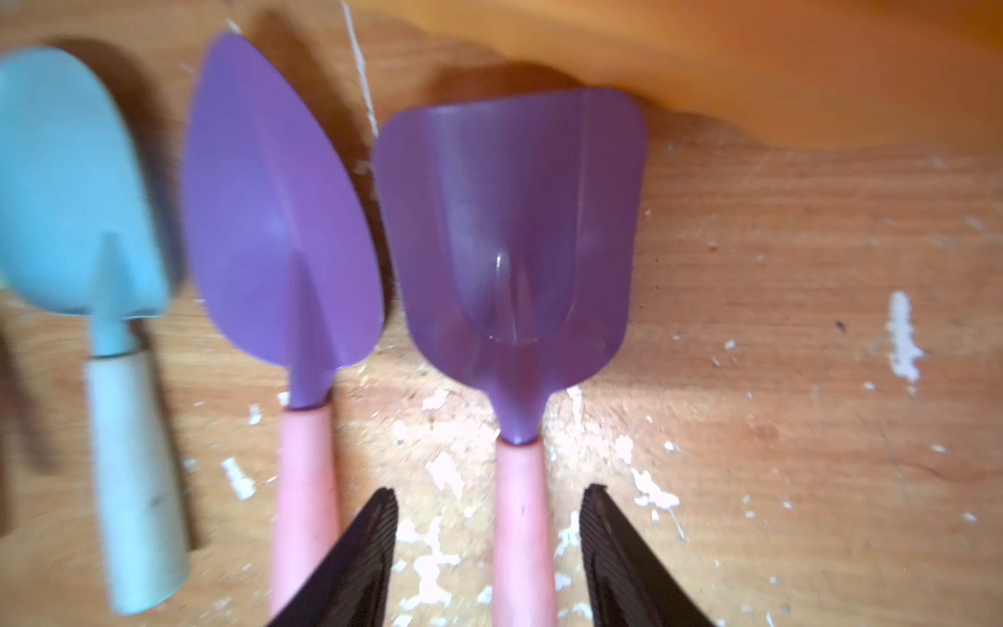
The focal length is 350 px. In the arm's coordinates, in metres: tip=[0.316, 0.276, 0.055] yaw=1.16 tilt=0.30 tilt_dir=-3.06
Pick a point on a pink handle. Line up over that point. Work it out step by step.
Pink handle: pixel (306, 481)
Where the gripper would land: (504, 448)
Error right in the picture ≈ -0.072 m
Error up in the picture ≈ -0.017 m
Picture right, in the arm's axes = (cos(yaw), sin(yaw)) = (cos(1.16), sin(1.16)) = (0.399, 0.917)
Picture up, in the arm's axes = (-sin(yaw), cos(yaw)) = (-0.917, 0.399)
Move = error right · picture right + error up · picture up = -0.072 · (0.399, 0.917) + (-0.017) · (-0.917, 0.399) = (-0.013, -0.073) m
Goal = tip + move = (0.316, 0.276) + (-0.013, -0.073) = (0.303, 0.203) m
Length of the move = √((-0.013)² + (-0.073)²) = 0.074 m
Lined up to begin with (within 0.02 m)? 0.074 ≥ 0.02, so no
